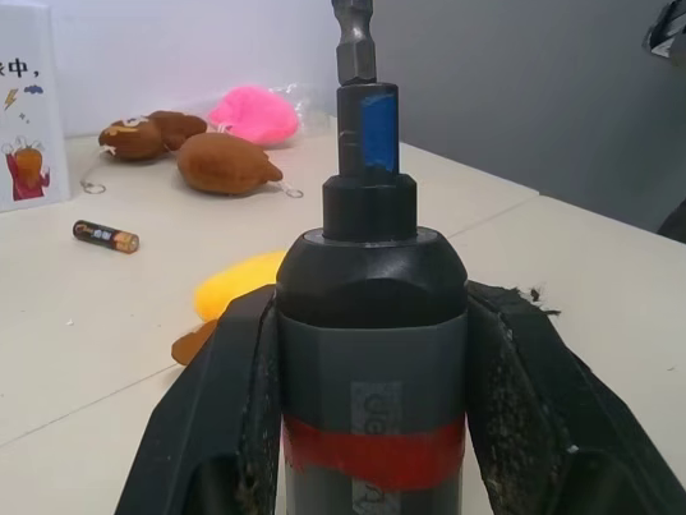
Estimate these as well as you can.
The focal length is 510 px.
Query: Locate the electric screwdriver and estimate the distance from the camera (mm). It may not be in the frame, in which case answer 'absent'.
Result: 369,366, 79mm
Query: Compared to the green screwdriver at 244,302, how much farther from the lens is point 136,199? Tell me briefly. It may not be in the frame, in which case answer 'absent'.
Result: absent
Query: Range to point 492,378? Tell me briefly.
Result: Estimated at 78mm.
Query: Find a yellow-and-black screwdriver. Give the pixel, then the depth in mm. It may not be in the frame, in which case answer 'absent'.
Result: absent
